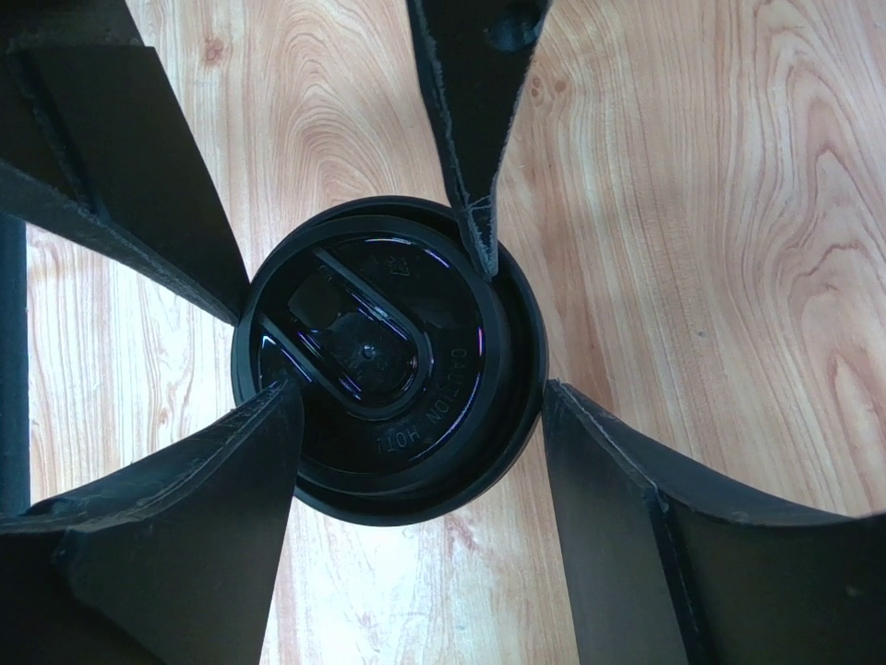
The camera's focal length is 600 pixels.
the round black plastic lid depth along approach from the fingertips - 1 centimetre
